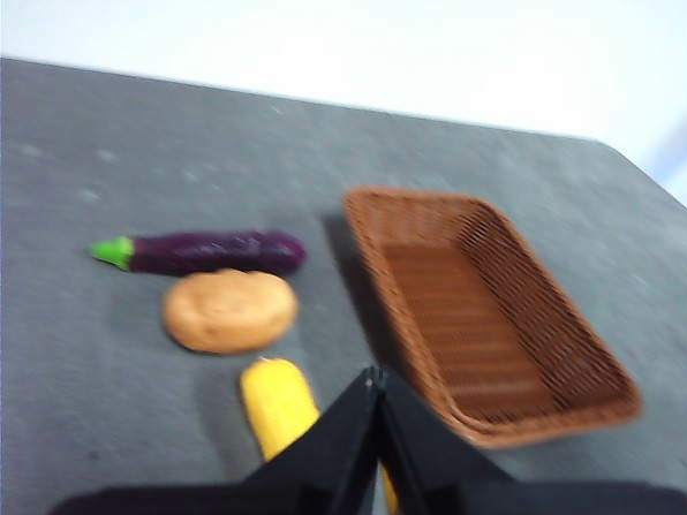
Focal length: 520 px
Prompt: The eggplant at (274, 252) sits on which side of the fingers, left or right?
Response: left

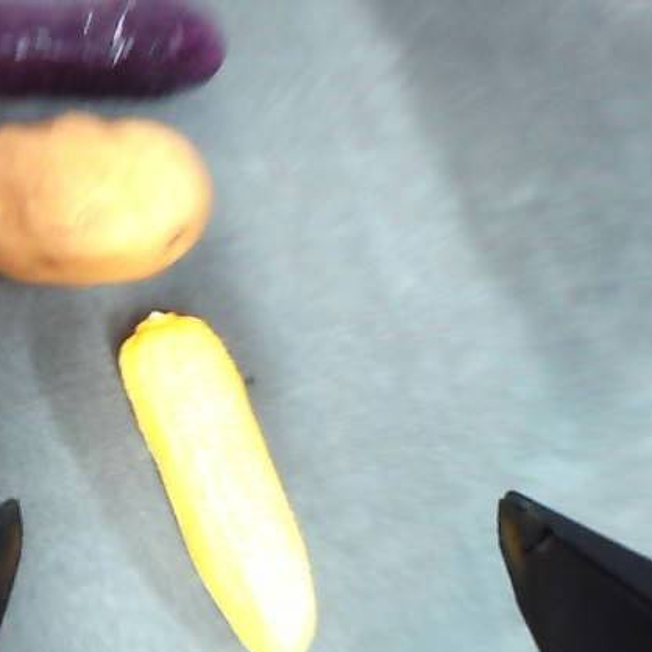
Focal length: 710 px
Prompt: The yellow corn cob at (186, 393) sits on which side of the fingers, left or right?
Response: left

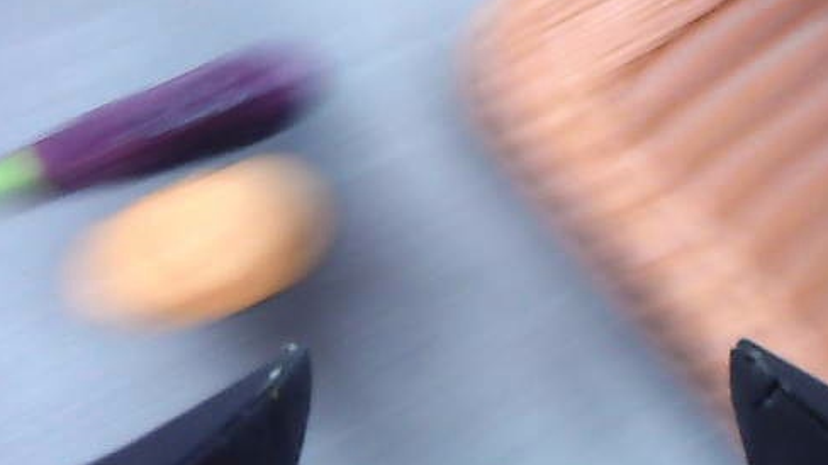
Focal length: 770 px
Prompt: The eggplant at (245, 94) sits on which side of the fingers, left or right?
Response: left

